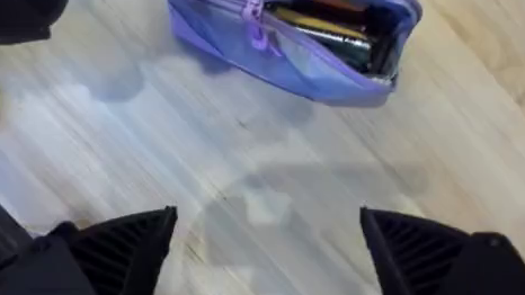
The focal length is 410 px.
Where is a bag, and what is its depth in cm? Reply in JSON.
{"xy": [225, 19], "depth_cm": 32.4}
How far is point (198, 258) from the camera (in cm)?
42.3
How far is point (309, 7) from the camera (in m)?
0.362
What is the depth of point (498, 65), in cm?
39.8
